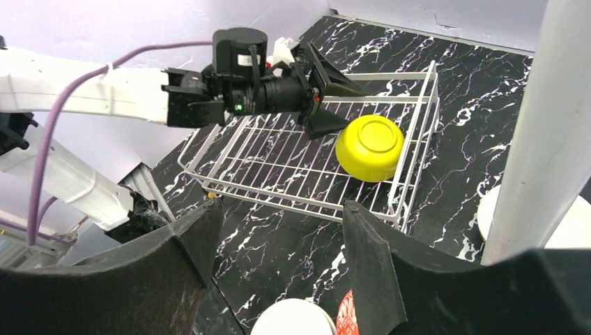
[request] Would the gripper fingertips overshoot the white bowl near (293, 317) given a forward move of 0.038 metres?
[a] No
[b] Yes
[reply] b
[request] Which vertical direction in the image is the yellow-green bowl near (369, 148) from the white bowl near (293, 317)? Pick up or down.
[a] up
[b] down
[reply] a
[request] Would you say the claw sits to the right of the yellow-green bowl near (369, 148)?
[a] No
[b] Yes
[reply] a
